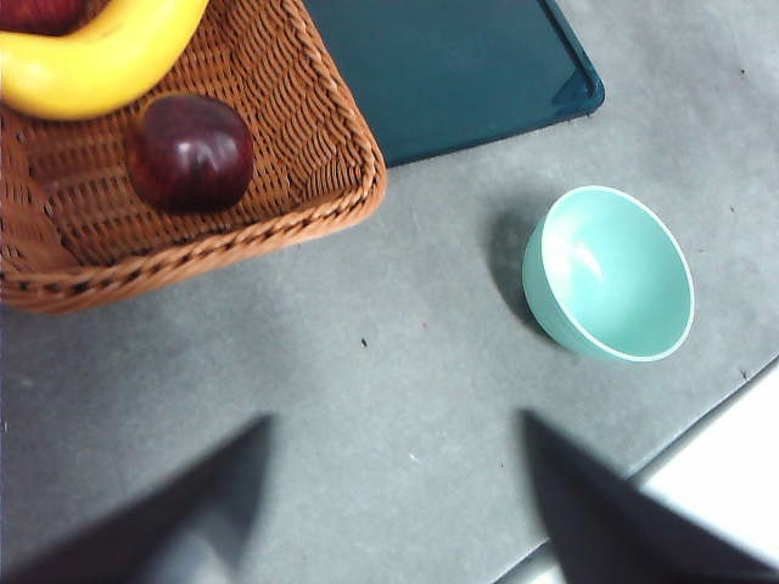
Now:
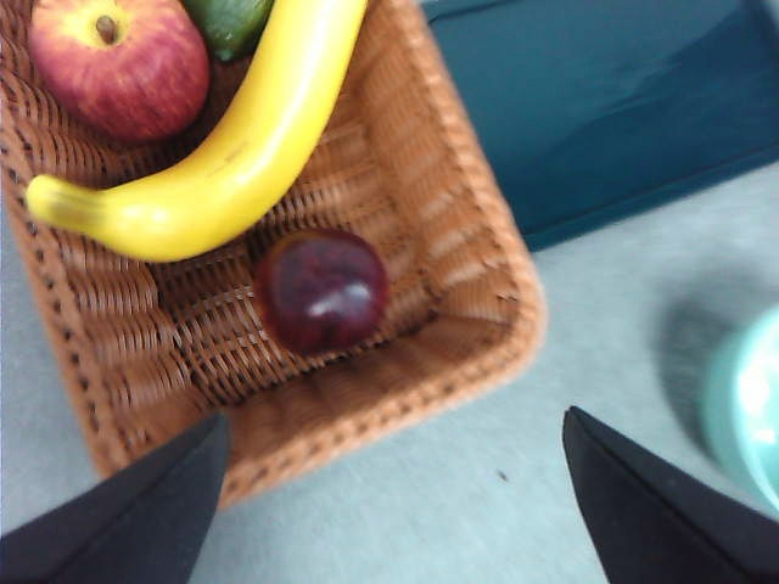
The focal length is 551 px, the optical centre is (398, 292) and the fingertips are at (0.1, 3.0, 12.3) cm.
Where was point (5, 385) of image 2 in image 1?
out of view
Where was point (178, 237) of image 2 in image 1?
[57, 90]
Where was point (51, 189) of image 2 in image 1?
out of view
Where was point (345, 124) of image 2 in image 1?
[212, 48]
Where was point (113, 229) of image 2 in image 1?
out of view
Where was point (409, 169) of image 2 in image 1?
[269, 79]
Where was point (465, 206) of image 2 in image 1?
[317, 93]
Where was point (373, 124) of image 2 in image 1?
[236, 49]
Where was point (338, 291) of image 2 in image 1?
[206, 132]
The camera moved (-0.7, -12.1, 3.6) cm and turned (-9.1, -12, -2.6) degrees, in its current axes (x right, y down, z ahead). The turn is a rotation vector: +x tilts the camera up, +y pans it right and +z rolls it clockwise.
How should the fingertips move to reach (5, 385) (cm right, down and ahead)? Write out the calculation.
In image 1: out of view, so can't triangulate
Estimated depth ≈ 26.1 cm
Right of the camera = (x - centre x) · depth / focal length = (5 - 398) · 26.1 / 551 = -18.6 cm
Down from the camera = (y - centre y) · depth / focal length = (385 - 292) · 26.1 / 551 = 4.4 cm
Offset = (right, down, depth) - fingertips = (-18.6, 4.4, 26.1) - (0.1, 3.0, 12.3) = (-18.7, 1.4, 13.8) cm
Would closing now pinch that exact spot? no
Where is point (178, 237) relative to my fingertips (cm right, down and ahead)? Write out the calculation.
In image 1: (57, 90)
Lens distortion: small
With the camera's turn undone = (57, 90) rotated by (9.1, 12, 2.6) degrees = (193, -3)
Shift in y = -3 - 237 = -240 px
Pixels from centre = -3 - 292 = -295 px
Depth = (focal length · move down - pixels from centre · move ahead) / shift = (551 · (-12.1) - (-295) · 3.6) / (-240) = (-6667.1 - (-1062)) / (-240) = -5605.1 / (-240) = 23.4 cm
Right of the camera = (x - centre x) · depth / focal length = (178 - 398) · 23.4 / 551 = -9.3 cm
Down from the camera = (y - centre y) · depth / focal length = (237 - 292) · 23.4 / 551 = -2.3 cm
Offset = (right, down, depth) - fingertips = (-9.3, -2.3, 23.4) - (0.1, 3.0, 12.3) = (-9.4, -5.3, 11.1) cm
Would closing now pinch that exact spot? no
